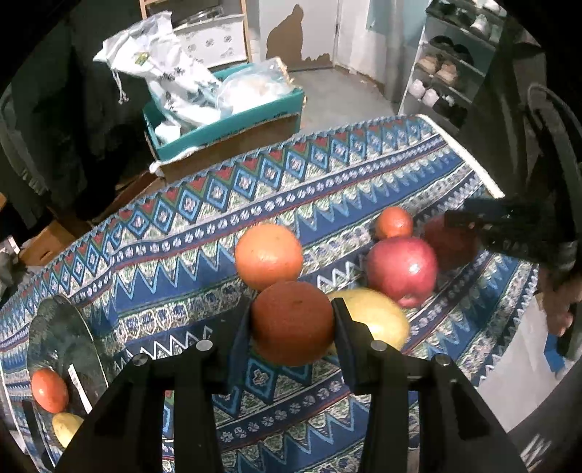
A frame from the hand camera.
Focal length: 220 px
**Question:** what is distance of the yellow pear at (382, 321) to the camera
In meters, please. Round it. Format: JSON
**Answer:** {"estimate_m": 0.14}

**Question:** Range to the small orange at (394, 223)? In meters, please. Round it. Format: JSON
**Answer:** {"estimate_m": 0.22}

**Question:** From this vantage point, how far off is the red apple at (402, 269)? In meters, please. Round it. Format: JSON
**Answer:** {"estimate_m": 0.17}

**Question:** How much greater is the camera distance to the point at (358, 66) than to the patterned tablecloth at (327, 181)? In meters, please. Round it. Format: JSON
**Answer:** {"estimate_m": 0.95}

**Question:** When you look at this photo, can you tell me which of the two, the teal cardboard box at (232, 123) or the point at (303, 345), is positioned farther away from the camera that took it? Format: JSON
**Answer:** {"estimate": "teal cardboard box at (232, 123)"}

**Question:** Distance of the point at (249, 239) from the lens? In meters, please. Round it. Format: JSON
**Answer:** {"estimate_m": 0.18}

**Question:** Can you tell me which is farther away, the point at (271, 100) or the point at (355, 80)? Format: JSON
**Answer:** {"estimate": "point at (355, 80)"}

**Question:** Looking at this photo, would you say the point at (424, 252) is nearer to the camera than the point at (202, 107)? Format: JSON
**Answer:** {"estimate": true}

